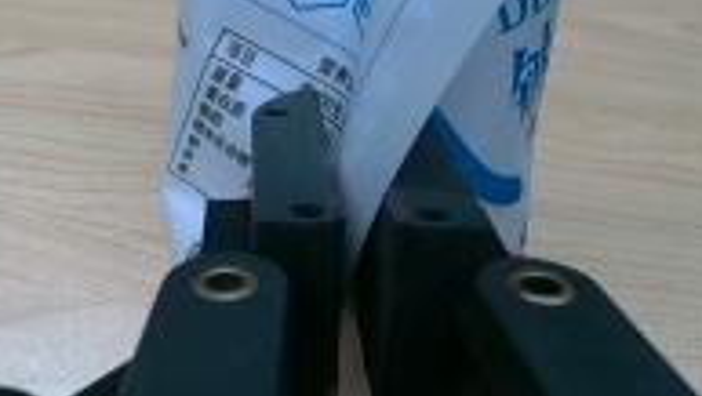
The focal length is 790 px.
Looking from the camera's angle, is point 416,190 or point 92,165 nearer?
point 416,190

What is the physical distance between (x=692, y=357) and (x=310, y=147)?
15.2cm

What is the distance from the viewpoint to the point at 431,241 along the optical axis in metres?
0.079

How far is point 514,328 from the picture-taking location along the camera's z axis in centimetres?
6.9

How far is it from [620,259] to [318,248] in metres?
0.167

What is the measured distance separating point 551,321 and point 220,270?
30mm

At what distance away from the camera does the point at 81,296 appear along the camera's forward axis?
20.5cm

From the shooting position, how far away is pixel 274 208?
8.2cm

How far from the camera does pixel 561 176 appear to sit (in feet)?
0.810

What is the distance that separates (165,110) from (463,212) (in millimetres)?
187

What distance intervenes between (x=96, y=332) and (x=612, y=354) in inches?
6.26

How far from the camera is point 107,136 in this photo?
0.796 feet

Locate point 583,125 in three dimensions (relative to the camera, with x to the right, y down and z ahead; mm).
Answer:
(75, -24, 263)

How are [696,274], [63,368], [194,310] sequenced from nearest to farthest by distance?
[194,310] < [63,368] < [696,274]

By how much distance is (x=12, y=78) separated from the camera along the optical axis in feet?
0.841

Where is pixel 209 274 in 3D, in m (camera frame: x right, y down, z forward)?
(-0.013, 0.007, 0.074)

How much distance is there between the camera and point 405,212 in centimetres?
8.1

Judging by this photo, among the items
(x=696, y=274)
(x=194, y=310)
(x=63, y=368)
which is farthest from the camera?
(x=696, y=274)

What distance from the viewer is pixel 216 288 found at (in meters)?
0.075

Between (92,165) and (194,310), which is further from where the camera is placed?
(92,165)

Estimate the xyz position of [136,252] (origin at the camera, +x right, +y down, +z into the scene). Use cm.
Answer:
(-5.9, 1.5, 21.5)

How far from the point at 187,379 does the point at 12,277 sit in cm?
16.5
